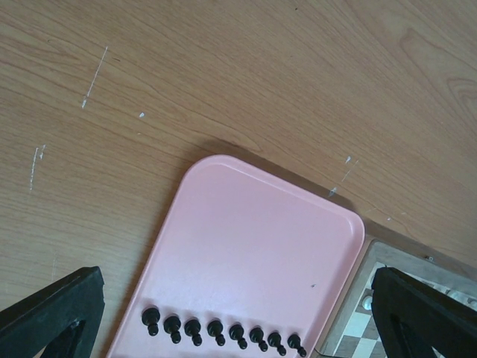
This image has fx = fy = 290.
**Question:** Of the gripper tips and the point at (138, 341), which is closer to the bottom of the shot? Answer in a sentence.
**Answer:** The point at (138, 341) is closer to the bottom edge than the gripper tips.

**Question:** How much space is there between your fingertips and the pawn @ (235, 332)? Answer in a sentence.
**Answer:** The Euclidean distance from the gripper fingertips to the pawn @ (235, 332) is 9.0 inches.

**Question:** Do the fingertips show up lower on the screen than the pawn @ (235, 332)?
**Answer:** No.

